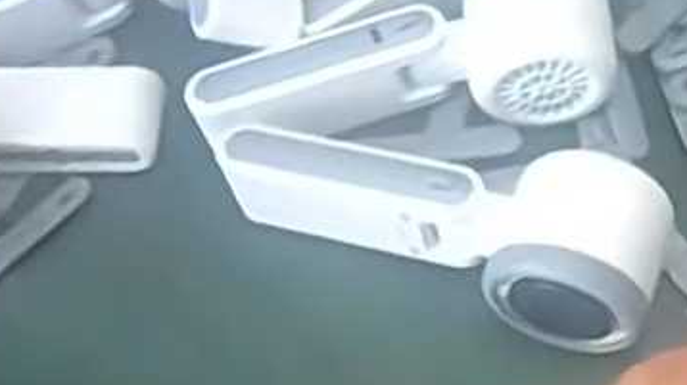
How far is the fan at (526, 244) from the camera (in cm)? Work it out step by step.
Edges: (226, 135), (659, 279)
Actual span ≈ 16.8 cm
Span in the image = √((659 − 226)² + (279 − 135)²) = 456 px
Focal length ≈ 1180 px
Depth = focal length × actual span ÷ span in the image = 1180 × 16.8 ÷ 456 = 43.5 cm
